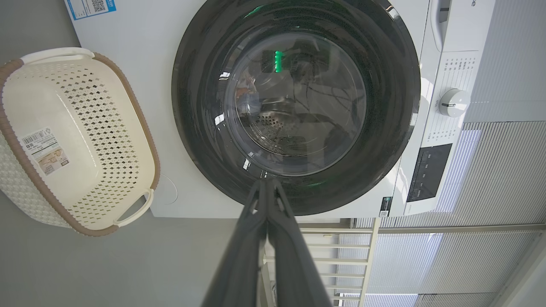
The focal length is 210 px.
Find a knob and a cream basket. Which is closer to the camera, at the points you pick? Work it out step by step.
Knob: at (454, 102), depth ≈ 36.7 cm
Cream basket: at (77, 141), depth ≈ 42.9 cm
Comparison: 36.7 < 42.9
Closer to the camera: knob
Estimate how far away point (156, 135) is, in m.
0.491
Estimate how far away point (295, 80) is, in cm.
43.0
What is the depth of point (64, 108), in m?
0.404
